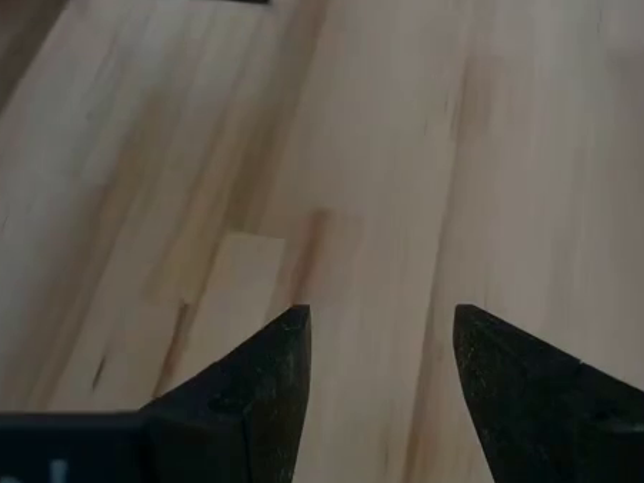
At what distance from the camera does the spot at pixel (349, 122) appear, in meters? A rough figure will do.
~0.31 meters.
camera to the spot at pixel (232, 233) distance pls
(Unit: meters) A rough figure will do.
~0.29 meters.
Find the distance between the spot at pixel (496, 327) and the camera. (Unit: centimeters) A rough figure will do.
~9 centimeters.
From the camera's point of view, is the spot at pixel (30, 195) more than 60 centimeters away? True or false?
False.
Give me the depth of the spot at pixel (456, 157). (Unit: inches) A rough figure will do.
~11 inches.
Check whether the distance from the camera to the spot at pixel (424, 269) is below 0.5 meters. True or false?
True.
